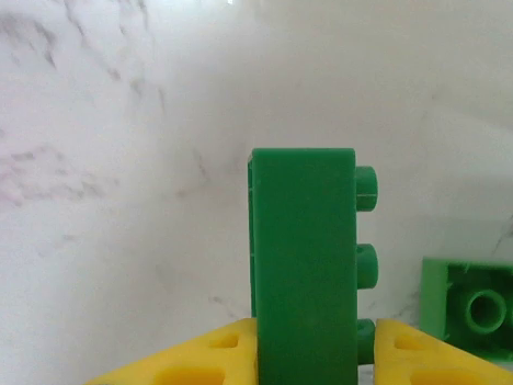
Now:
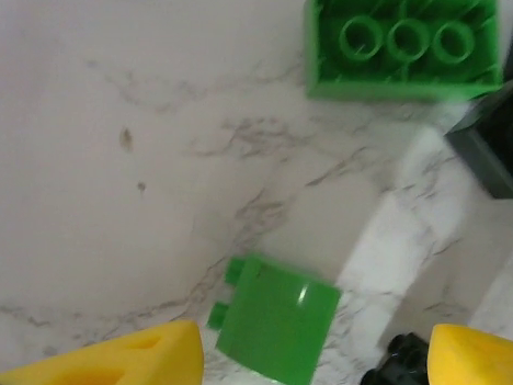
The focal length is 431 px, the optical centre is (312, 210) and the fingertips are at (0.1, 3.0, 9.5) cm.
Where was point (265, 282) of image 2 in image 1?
out of view
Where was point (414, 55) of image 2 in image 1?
out of view
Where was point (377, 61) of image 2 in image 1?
[499, 335]
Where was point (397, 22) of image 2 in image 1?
out of view
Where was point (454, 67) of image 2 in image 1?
out of view
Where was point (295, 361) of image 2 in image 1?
out of view
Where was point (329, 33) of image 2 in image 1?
[456, 307]
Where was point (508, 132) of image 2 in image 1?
out of view
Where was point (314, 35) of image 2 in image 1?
[441, 310]
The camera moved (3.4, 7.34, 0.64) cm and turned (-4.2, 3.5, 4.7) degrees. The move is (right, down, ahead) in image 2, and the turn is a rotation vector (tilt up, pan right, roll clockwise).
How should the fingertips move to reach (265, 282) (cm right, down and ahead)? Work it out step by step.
In image 1: out of view, so can't triangulate
Depth by eye ≈ 12.9 cm
Right of the camera = (x − centre x) × depth / focal length = (265 − 312) × 12.9 / 431 = -1.4 cm
Down from the camera = (y − centre y) × depth / focal length = (282 − 210) × 12.9 / 431 = 2.2 cm
From the fingertips = (right, down, depth) − fingertips = (-1.4, 2.2, 12.9) − (0.1, 3.0, 9.5) = (-1.5, -0.8, 3.4) cm
Between the fingers? no
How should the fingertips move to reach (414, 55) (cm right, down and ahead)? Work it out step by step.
In image 1: out of view, so can't triangulate
Depth by eye ≈ 13.8 cm
Right of the camera = (x − centre x) × depth / focal length = (414 − 312) × 13.8 / 431 = 3.3 cm
Down from the camera = (y − centre y) × depth / focal length = (55 − 210) × 13.8 / 431 = -5.0 cm
From the fingertips = (right, down, depth) − fingertips = (3.3, -5.0, 13.8) − (0.1, 3.0, 9.5) = (3.2, -8.0, 4.3) cm
Between the fingers? no
